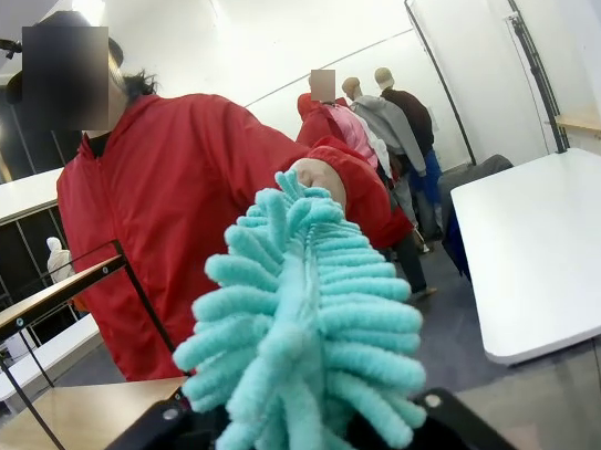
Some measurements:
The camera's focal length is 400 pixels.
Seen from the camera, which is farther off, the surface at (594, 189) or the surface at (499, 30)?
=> the surface at (499, 30)
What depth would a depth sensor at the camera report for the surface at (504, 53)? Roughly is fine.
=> 4.3m
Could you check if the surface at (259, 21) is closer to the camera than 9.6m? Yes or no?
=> yes
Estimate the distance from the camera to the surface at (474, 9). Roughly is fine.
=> 4.1m
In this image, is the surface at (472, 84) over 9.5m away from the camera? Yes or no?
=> no
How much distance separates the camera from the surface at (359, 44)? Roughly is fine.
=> 4.4m
